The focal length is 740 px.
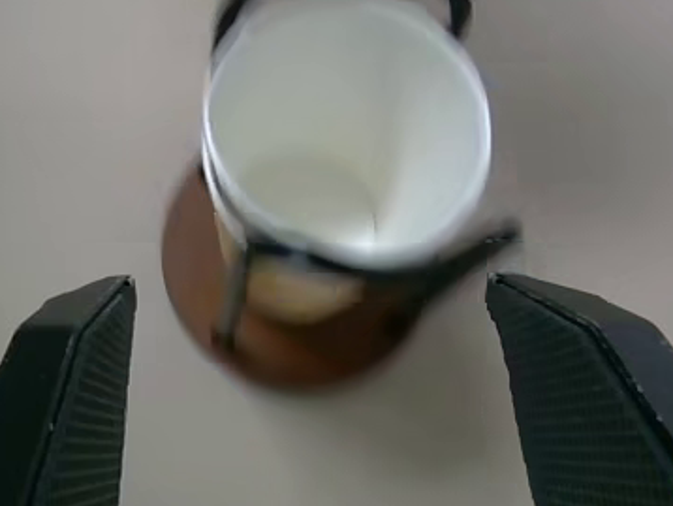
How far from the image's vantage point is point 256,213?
18.4cm

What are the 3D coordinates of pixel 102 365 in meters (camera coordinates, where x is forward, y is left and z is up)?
(0.081, 0.026, -0.013)

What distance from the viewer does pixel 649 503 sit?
2.79 inches

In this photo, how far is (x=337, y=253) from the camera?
0.176m

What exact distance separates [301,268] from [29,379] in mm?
111

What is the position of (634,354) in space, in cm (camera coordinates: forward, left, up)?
(7.9, -2.9, -1.0)

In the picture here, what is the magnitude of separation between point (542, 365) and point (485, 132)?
0.114m

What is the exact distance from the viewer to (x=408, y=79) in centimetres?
21.9

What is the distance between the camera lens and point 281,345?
0.272 meters

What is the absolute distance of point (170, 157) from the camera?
0.285 m

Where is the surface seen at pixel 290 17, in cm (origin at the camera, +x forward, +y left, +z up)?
(19.8, 1.2, 6.4)

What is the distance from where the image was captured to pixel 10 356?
7.2 cm

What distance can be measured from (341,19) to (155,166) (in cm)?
11.2

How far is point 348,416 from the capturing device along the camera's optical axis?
0.272m

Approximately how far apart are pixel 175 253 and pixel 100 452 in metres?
0.199

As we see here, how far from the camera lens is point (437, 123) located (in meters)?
0.220

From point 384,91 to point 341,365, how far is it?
10.2 centimetres
